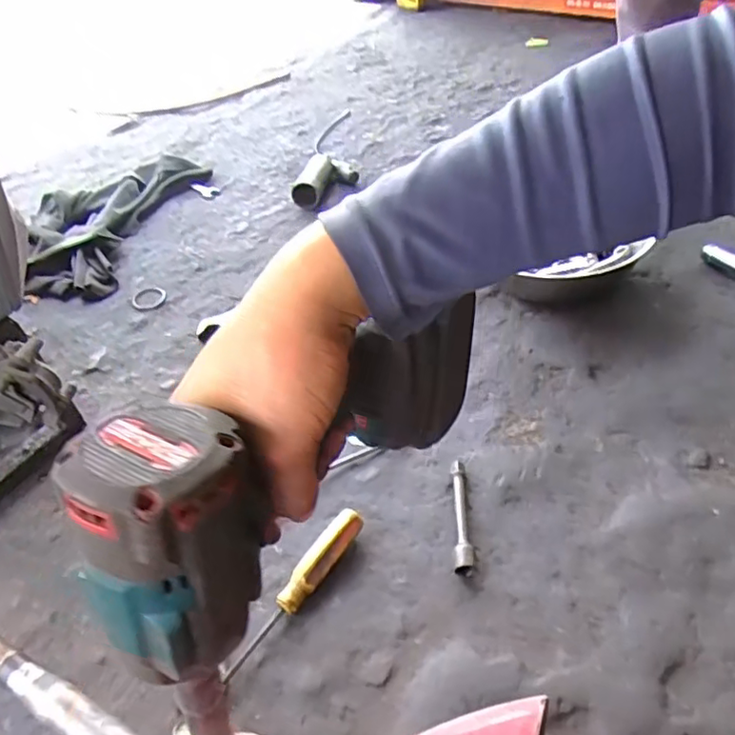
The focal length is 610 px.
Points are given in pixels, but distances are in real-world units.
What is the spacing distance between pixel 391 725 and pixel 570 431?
1.206 feet

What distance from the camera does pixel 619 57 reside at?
9.59 inches

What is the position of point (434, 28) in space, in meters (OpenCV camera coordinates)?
(0.204, -1.033, 1.863)

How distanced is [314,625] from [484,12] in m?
1.92

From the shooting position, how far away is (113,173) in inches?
52.29

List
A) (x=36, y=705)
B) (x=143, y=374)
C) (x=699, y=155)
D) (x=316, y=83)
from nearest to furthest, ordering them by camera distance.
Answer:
(x=699, y=155)
(x=36, y=705)
(x=143, y=374)
(x=316, y=83)

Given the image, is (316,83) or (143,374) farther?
(316,83)

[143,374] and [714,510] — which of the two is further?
[143,374]

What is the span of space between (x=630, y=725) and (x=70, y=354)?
0.84 meters

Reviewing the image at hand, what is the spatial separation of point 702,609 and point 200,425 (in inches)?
20.55

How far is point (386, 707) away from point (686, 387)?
49.5cm

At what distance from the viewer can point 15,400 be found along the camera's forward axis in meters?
0.62

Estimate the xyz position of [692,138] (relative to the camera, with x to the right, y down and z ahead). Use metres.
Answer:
(0.139, -0.098, 0.261)

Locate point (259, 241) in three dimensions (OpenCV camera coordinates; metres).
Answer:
(-0.191, -0.223, 1.083)

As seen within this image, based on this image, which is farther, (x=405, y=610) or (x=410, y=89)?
(x=410, y=89)

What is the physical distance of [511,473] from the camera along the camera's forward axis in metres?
0.67

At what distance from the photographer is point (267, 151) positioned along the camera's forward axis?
4.383 ft

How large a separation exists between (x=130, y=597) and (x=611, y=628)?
1.545 ft

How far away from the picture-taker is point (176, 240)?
1.11 meters

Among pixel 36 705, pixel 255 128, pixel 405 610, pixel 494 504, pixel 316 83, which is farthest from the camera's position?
pixel 316 83

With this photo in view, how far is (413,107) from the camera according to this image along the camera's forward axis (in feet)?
4.82

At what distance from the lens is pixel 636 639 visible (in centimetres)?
54.0

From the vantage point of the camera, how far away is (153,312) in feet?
3.20
